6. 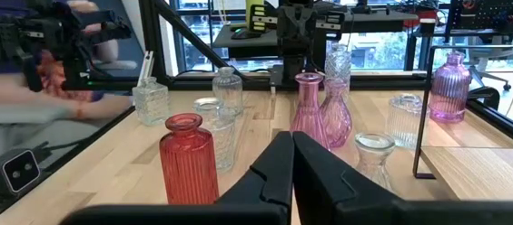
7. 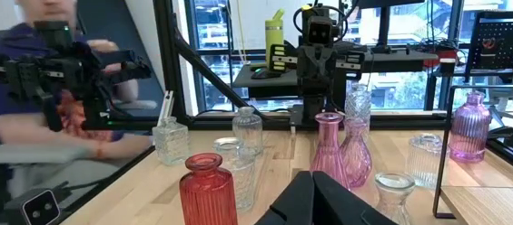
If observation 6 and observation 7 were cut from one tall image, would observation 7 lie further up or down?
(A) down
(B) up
B
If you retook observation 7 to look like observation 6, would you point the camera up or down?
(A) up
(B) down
B
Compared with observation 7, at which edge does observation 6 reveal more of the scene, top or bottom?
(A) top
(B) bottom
B
